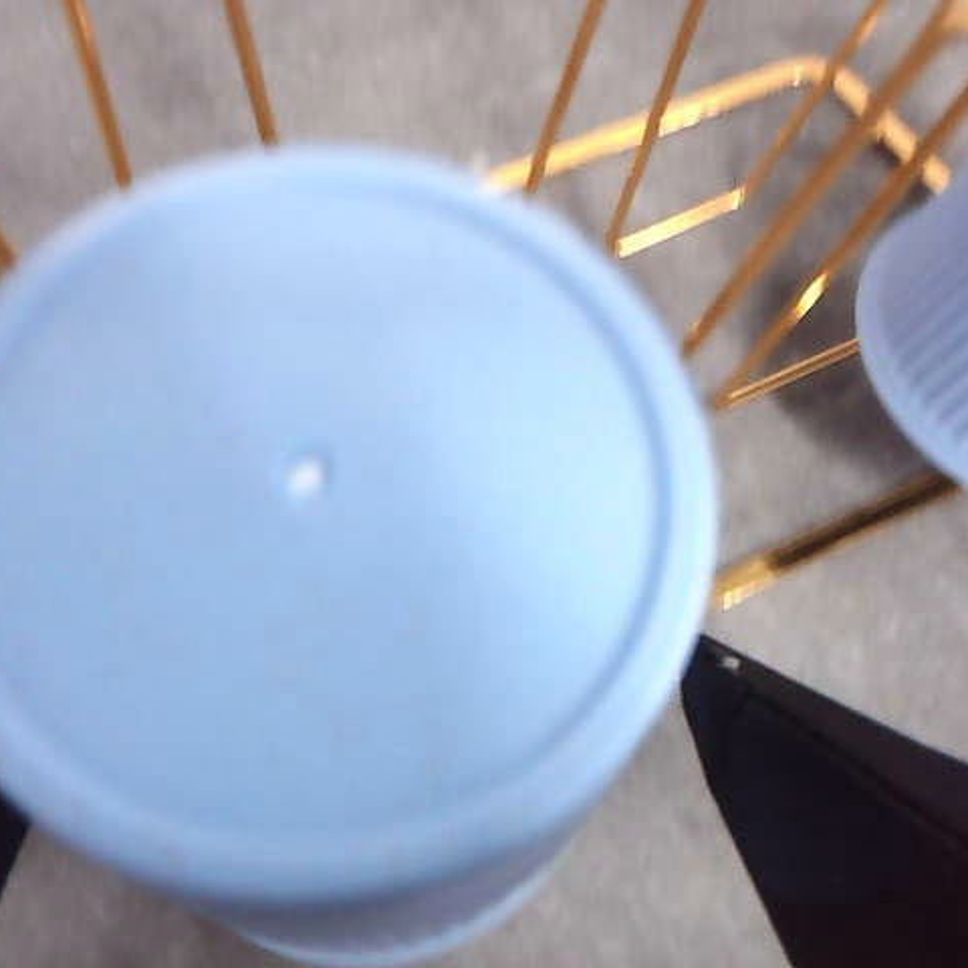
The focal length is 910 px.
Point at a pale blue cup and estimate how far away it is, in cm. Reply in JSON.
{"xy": [309, 509], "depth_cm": 6.8}
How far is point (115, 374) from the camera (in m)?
0.07
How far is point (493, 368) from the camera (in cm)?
7.2
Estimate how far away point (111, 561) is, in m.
0.07
